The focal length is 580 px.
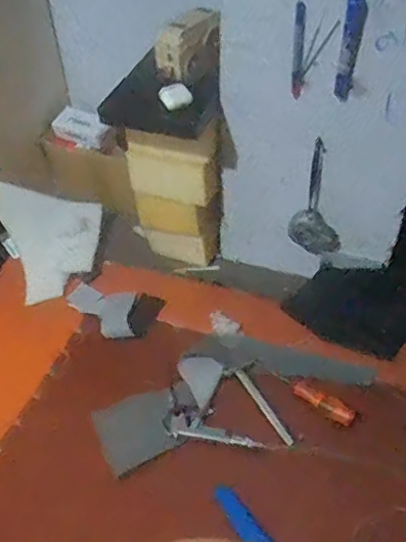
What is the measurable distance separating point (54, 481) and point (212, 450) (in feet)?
0.786

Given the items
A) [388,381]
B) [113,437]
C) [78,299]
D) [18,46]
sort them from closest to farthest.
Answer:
[113,437]
[388,381]
[78,299]
[18,46]

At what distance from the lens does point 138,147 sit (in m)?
0.995

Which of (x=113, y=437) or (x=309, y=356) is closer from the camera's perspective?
(x=113, y=437)

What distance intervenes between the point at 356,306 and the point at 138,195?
18.35 inches

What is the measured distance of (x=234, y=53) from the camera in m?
0.901

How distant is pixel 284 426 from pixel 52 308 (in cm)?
49.2

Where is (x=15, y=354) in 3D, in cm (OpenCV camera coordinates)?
(-33.8, 15.0, 103.4)

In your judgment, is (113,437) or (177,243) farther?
(177,243)

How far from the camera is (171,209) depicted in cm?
106.7

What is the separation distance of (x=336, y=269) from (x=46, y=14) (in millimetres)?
751

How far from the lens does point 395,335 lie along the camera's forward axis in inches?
44.50

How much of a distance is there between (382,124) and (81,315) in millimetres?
607

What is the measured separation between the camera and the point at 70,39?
1.202 m

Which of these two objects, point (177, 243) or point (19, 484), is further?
point (177, 243)

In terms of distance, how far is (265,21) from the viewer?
868 mm

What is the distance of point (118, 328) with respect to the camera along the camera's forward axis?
39.40 inches

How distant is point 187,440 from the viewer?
0.873 metres

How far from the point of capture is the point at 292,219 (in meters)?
1.024

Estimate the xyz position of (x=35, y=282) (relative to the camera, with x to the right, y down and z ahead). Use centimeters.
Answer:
(-32.3, 2.3, 111.8)

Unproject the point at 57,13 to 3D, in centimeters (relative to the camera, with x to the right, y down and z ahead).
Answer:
(-28.3, -49.7, 118.0)

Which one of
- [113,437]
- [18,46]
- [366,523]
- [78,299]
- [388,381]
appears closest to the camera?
[366,523]

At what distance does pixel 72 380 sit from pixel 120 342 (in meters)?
0.106
